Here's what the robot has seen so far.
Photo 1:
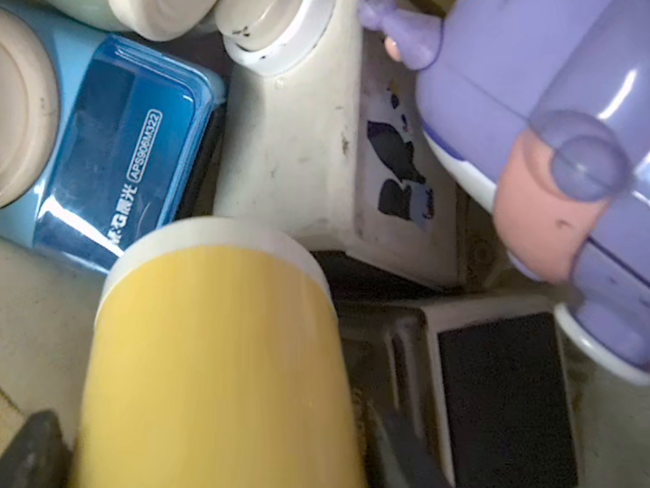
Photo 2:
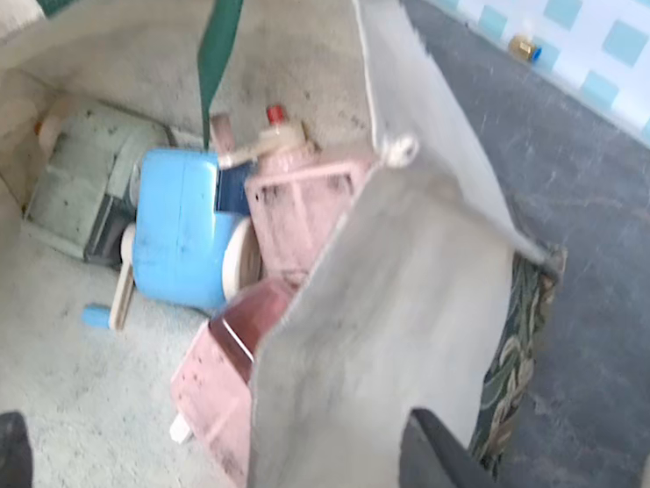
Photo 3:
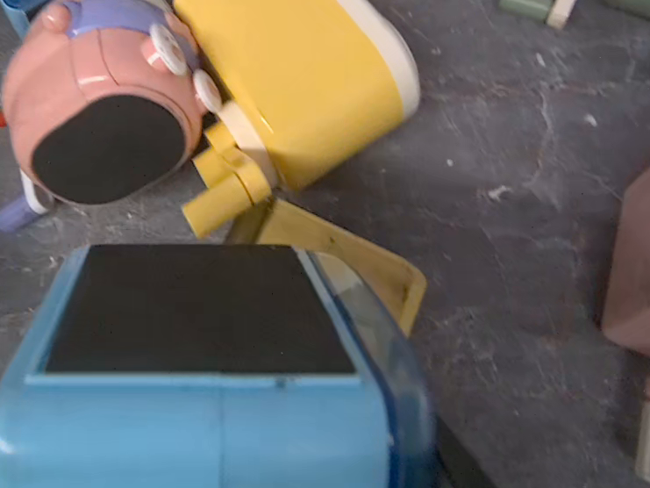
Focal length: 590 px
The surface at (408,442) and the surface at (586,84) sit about 221 mm from each other.
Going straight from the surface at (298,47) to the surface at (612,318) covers 132 mm.
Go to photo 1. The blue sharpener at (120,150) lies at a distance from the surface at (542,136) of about 92 mm.
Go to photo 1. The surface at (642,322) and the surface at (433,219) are 51 mm apart.
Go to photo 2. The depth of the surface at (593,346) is 406 mm.
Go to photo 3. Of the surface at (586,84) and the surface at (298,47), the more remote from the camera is the surface at (586,84).
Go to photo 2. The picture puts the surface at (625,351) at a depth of 407 mm.
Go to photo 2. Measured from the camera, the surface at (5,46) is 199 mm away.
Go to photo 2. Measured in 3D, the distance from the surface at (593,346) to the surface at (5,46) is 366 mm.
